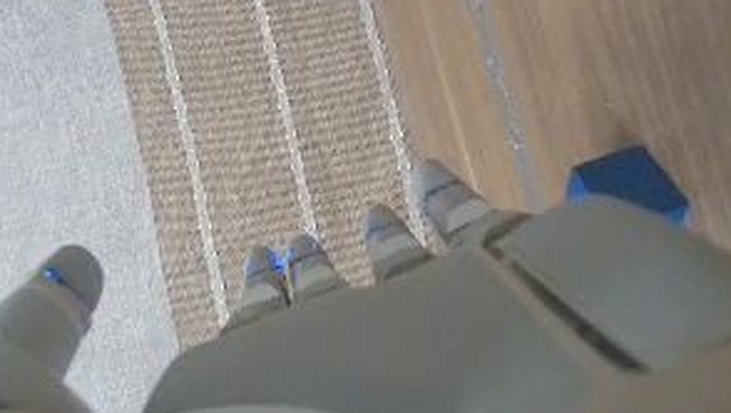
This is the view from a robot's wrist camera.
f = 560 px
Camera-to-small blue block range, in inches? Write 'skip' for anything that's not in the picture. 7.8 inches
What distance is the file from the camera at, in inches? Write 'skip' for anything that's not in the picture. skip
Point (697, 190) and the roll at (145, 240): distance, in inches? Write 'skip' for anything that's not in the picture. skip
